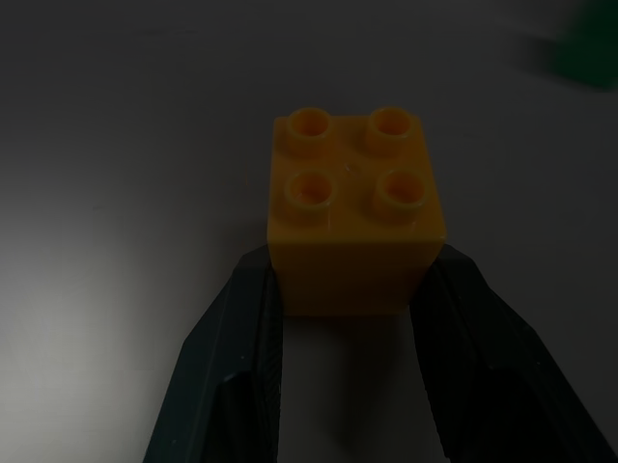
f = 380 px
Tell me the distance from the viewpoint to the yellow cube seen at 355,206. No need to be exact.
7 centimetres
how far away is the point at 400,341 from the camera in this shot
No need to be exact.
9 centimetres
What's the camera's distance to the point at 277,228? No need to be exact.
7 centimetres
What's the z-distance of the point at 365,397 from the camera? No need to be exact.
8 centimetres
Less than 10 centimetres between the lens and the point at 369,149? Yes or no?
yes
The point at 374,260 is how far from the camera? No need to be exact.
8 centimetres
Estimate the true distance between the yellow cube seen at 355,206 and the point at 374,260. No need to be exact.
1 centimetre
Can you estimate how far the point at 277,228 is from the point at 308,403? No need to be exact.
4 centimetres
